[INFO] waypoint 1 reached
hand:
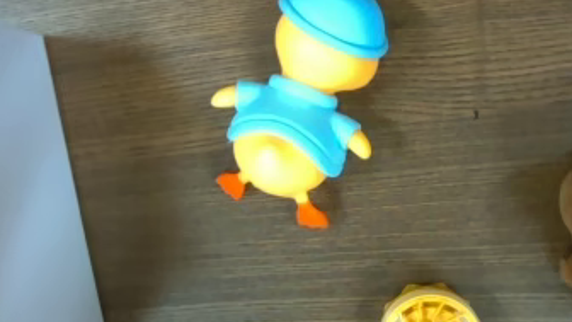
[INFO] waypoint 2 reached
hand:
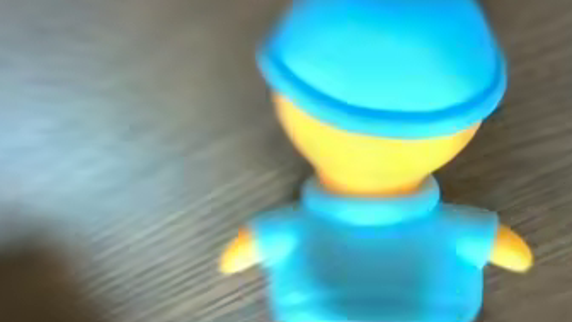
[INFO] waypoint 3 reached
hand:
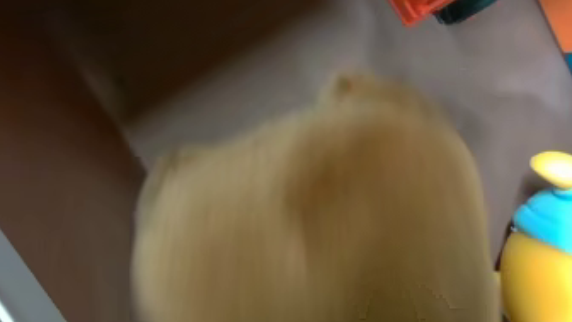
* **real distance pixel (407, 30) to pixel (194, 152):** 3 in
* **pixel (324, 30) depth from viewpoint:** 7 in
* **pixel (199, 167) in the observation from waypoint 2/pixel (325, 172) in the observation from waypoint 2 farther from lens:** pixel (199, 167) in the observation from waypoint 2
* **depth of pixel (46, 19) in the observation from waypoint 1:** 12 in
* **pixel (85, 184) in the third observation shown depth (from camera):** 5 in
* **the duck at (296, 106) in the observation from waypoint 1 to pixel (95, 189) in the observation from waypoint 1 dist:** 5 in
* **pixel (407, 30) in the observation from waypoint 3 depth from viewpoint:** 7 in
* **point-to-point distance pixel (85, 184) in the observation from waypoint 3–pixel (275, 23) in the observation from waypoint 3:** 3 in
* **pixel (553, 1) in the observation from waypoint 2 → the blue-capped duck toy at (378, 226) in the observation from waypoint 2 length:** 3 in
